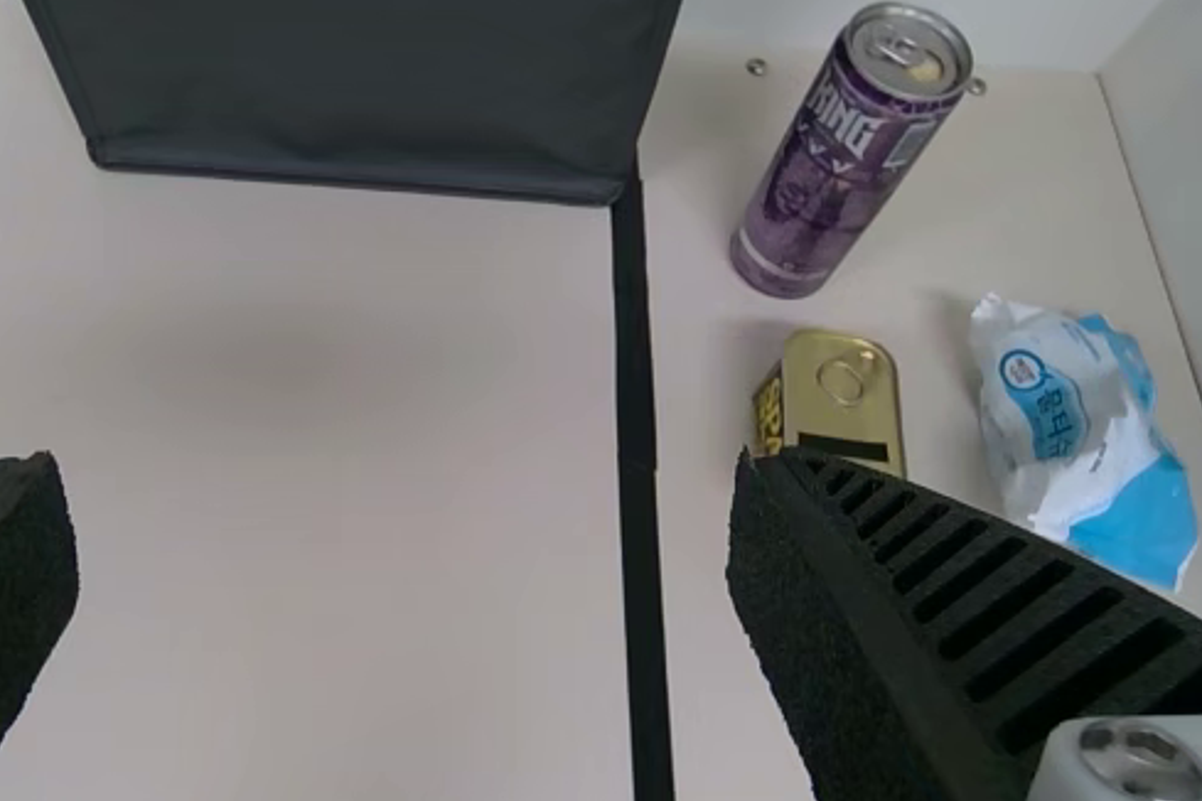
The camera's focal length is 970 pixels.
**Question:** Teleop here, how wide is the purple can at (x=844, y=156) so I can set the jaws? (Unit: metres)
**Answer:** 0.057

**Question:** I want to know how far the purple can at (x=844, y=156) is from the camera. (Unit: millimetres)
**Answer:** 421

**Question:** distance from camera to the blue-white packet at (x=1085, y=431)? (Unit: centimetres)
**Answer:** 43.4

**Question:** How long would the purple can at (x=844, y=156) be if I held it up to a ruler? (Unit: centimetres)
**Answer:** 15.5

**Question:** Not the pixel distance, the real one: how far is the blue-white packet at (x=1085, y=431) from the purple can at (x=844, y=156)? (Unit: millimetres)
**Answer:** 167

